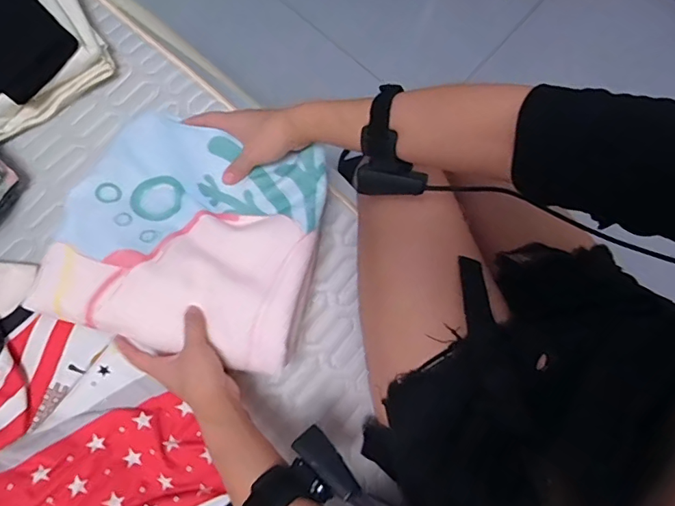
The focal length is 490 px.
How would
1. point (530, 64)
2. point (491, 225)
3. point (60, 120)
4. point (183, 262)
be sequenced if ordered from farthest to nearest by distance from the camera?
point (530, 64)
point (60, 120)
point (491, 225)
point (183, 262)

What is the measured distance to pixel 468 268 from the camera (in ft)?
1.850

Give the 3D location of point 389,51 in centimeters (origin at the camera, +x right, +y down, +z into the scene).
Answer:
(16.0, -61.7, 149.4)

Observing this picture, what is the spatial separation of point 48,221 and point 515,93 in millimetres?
588

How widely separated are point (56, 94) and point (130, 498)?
20.33 inches

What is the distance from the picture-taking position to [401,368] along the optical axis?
53.4cm

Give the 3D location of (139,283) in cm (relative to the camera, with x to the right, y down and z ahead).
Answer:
(-21.9, 3.4, 53.9)

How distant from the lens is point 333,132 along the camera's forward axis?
473 mm

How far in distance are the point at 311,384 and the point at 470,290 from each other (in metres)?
0.226

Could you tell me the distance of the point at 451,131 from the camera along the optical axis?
41.3 centimetres

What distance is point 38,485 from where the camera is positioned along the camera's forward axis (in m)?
0.530

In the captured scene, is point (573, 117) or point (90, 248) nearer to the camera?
point (573, 117)

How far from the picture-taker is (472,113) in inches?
15.70

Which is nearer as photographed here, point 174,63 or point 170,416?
point 170,416

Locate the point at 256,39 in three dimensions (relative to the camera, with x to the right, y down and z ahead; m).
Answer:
(-0.221, -0.583, 1.329)

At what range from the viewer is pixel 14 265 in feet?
1.975

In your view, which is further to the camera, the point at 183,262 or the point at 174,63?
the point at 174,63

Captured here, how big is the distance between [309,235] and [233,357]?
15.2 centimetres

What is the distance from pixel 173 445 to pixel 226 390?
0.154 meters

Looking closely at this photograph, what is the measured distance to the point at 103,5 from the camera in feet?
2.326

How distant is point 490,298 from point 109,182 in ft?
1.577

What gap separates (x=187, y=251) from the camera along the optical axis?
54.7 cm

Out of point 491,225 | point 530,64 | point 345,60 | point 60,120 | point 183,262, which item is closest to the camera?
point 183,262
